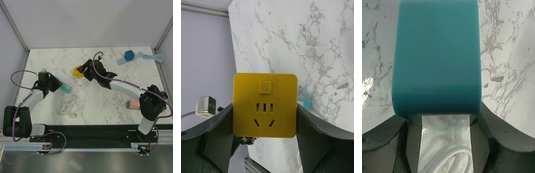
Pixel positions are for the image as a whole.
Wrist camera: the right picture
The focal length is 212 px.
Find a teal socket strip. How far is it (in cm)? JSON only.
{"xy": [437, 63], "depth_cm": 8.8}
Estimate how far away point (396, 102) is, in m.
0.09
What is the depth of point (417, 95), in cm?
8.5
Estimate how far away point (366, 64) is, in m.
0.18
